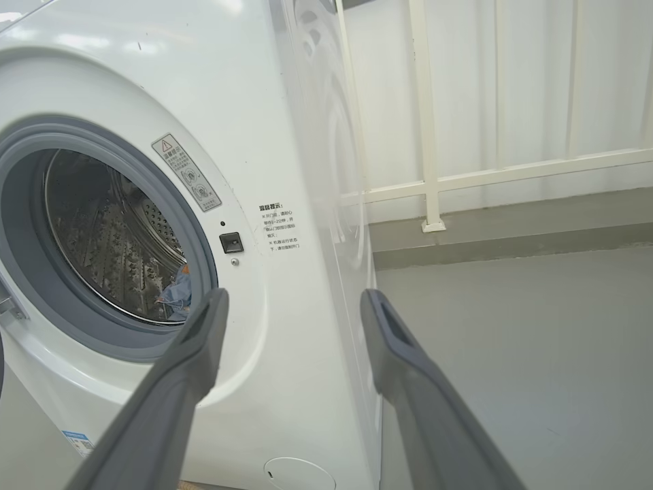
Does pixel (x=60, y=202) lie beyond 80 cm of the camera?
no
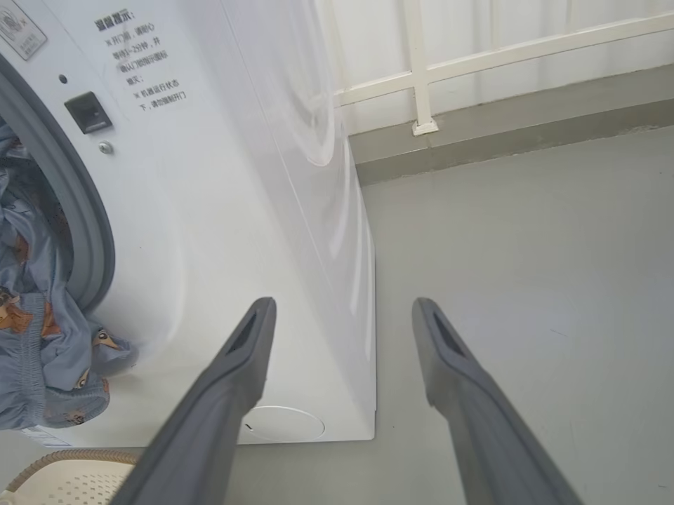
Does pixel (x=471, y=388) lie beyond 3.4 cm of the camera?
yes
